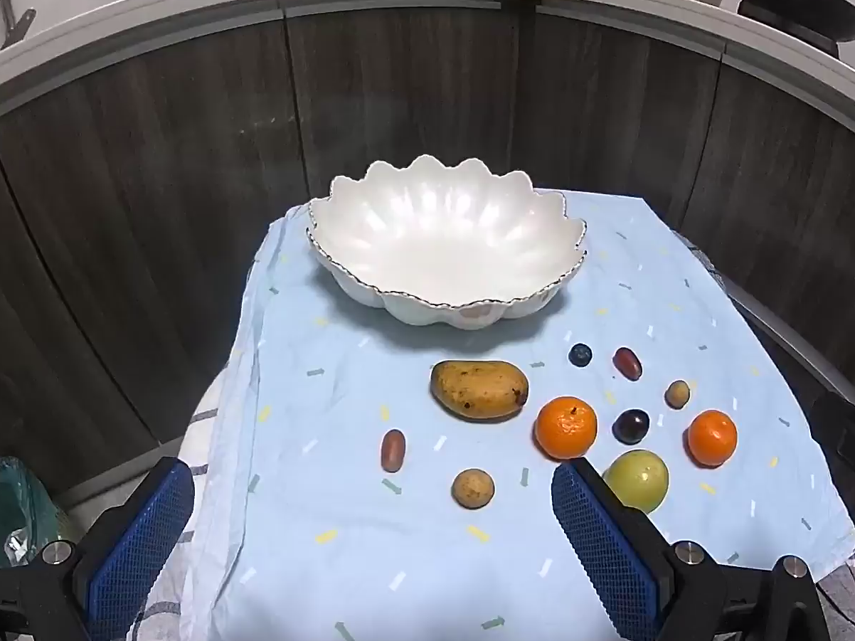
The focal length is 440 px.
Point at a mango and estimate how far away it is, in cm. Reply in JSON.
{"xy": [479, 390], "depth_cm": 31.0}
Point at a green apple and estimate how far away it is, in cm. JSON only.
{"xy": [638, 480], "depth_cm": 23.7}
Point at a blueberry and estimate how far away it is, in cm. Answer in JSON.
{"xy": [579, 355], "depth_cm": 35.6}
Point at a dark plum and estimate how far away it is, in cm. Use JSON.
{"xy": [631, 426], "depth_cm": 28.8}
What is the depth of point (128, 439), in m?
0.701
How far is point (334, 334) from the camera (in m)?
0.397
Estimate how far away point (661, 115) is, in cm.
48.4
